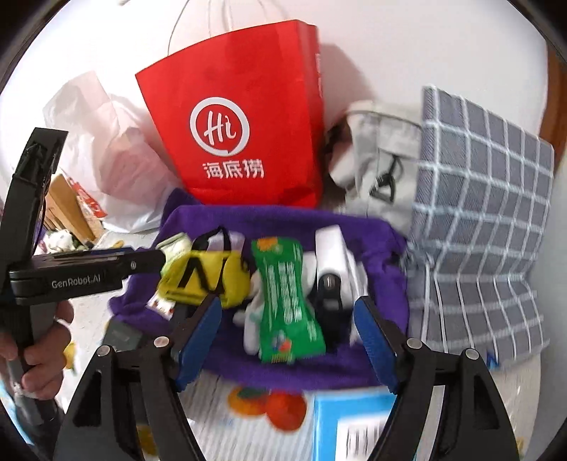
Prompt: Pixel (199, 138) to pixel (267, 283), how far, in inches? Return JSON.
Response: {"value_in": 8.3}

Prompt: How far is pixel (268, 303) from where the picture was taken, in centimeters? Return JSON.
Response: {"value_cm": 19.7}

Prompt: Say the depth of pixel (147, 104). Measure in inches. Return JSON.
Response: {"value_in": 8.4}

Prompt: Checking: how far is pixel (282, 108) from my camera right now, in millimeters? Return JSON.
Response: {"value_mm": 206}

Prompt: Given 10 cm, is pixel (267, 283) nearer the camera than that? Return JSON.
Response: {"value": false}

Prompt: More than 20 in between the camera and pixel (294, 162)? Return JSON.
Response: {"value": false}

